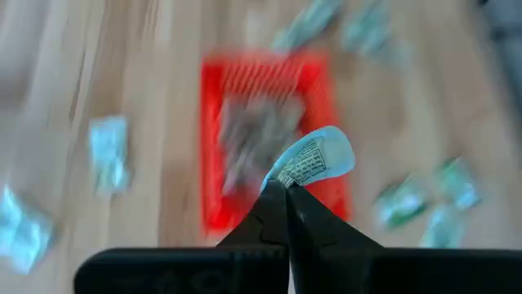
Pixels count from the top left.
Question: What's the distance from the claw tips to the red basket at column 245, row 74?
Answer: 17.1 cm

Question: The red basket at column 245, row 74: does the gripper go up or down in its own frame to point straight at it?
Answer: up

